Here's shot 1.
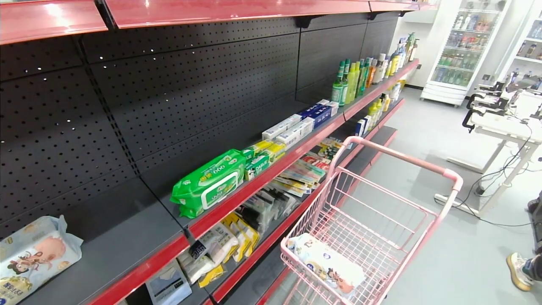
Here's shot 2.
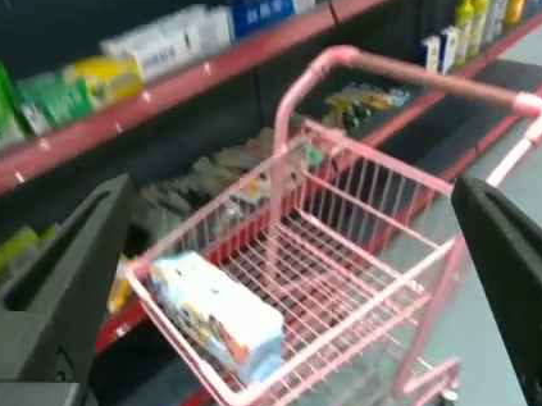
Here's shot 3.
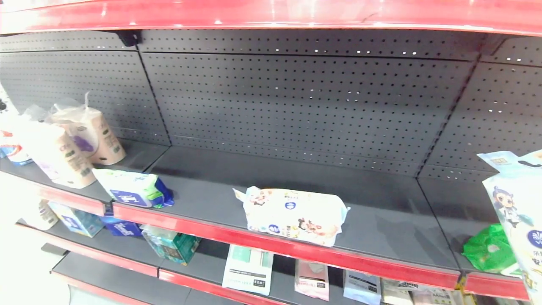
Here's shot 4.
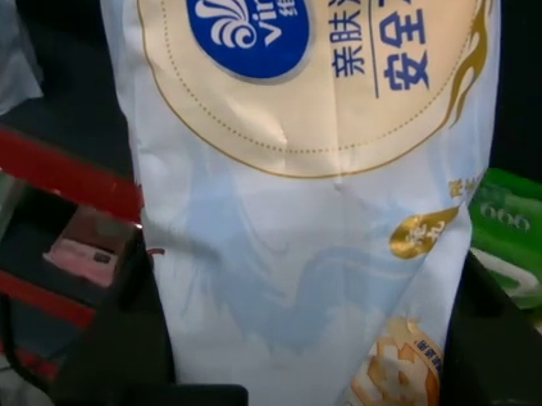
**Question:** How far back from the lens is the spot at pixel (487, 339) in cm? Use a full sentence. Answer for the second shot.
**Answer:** The camera is separated from the spot at pixel (487, 339) by 120.7 cm.

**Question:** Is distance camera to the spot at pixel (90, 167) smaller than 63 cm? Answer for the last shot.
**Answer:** Yes.

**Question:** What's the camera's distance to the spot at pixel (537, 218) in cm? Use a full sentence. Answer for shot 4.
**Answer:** The scene depth at the spot at pixel (537, 218) is 28.2 cm.

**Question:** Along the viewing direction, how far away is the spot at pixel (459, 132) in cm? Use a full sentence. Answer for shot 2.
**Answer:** Looking through the camera, the spot at pixel (459, 132) is about 175.1 cm away.

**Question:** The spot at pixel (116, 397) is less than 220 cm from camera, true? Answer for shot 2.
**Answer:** Yes.

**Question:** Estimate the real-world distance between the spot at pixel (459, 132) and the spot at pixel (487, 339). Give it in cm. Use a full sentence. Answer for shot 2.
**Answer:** From the spot at pixel (459, 132) to the spot at pixel (487, 339) it is 87.6 cm.

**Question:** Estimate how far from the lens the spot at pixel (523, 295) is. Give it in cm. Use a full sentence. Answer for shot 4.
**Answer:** The estimated depth of the spot at pixel (523, 295) from the camera is 30.0 cm.

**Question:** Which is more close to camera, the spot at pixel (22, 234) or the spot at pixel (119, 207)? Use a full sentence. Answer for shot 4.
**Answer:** The spot at pixel (22, 234) and the spot at pixel (119, 207) differ in depth, and the closer of them is the spot at pixel (119, 207).

